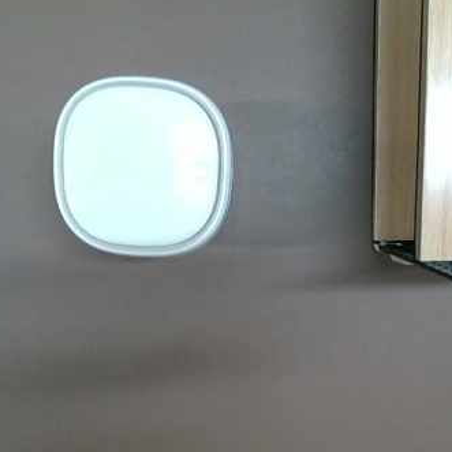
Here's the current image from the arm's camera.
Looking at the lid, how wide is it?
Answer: Approx. 0.13 m
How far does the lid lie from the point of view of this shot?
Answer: Approx. 0.39 m
